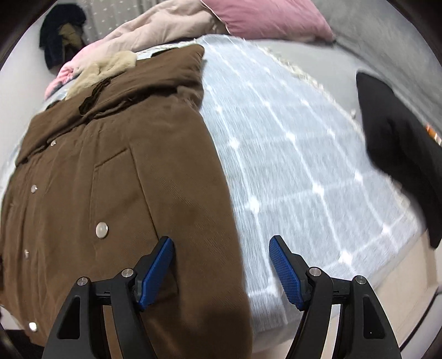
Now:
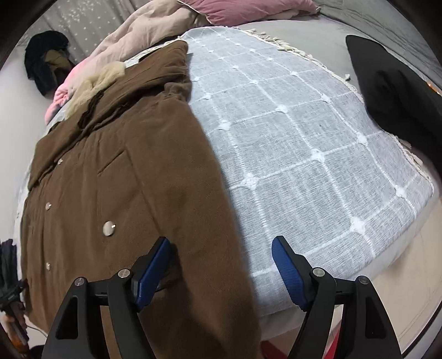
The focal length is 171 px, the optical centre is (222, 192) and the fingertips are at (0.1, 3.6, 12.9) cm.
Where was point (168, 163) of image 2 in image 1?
[176, 174]
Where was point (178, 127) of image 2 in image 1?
[189, 137]
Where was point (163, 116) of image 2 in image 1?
[174, 122]
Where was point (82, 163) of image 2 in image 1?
[79, 151]
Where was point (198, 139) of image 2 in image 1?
[207, 152]
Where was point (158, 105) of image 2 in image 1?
[170, 109]
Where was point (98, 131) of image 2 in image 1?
[100, 121]
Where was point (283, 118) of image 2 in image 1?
[290, 147]
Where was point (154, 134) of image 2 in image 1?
[164, 139]
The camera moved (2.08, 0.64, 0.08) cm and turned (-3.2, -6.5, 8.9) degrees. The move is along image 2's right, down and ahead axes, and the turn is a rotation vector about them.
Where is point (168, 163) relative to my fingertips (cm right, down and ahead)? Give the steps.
Same point in image 1: (176, 174)
Lens distortion: small
Corrected for the turn = (176, 174) rotated by (3.2, 6.5, -8.9) degrees = (193, 171)
Shift in x = 193 - 168 = 25 px
Pixels from centre = 193 - 222 = -29 px
Depth = (focal length * move right - pixels from centre * move ahead) / shift = (171 * 2.08 - (-29) * 0.08) / 25 = (355.68 - (-2.32)) / 25 = 358 / 25 = 14.3 cm
Right of the camera ≈ -4.7 cm
Down from the camera ≈ -2.5 cm
Offset = (right, down, depth) - fingertips = (-4.7, -2.5, 14.3) - (0.1, 3.6, 12.9) = (-4.8, -6.1, 1.4) cm
Would the fingertips close on that exact spot? no
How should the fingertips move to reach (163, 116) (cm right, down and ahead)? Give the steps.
Same point in image 1: (174, 122)
Lens distortion: too large to triangulate
Estimated depth ≈ 16.0 cm
Right of the camera ≈ -6.3 cm
Down from the camera ≈ -7.9 cm
Offset = (right, down, depth) - fingertips = (-6.3, -7.9, 16.0) - (0.1, 3.6, 12.9) = (-6.4, -11.5, 3.1) cm
Would the fingertips close on that exact spot? no
